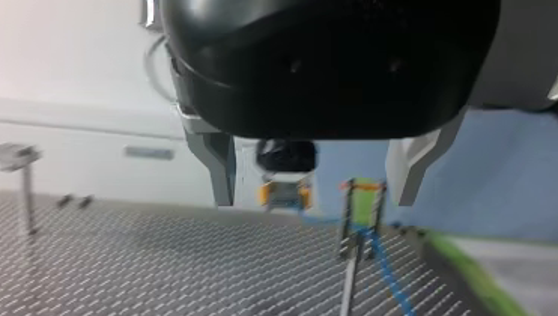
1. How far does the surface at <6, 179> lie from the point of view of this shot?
113.3 centimetres.
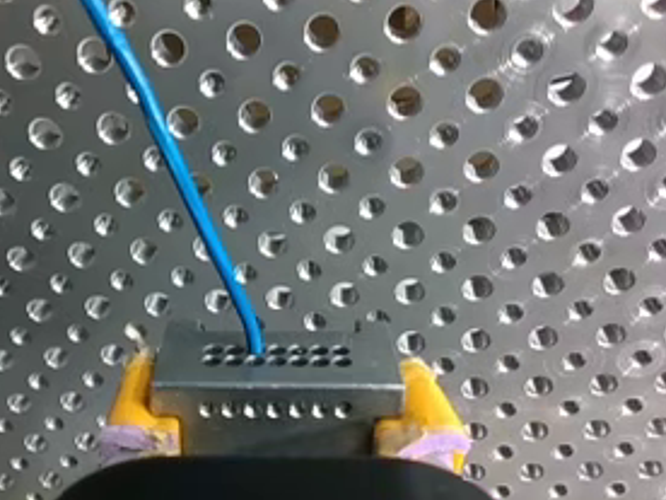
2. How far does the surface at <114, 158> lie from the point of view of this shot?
20.2 centimetres.
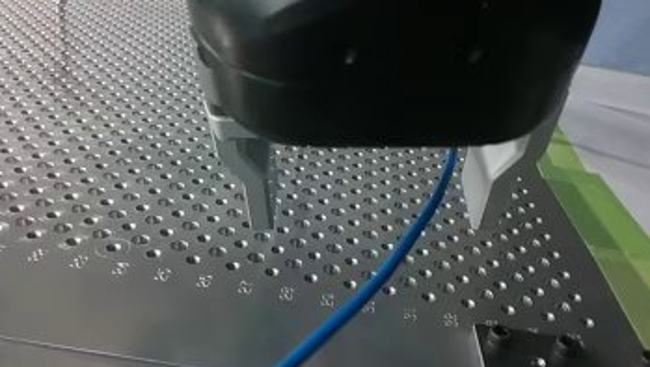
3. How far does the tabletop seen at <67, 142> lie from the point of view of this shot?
37.6 centimetres.
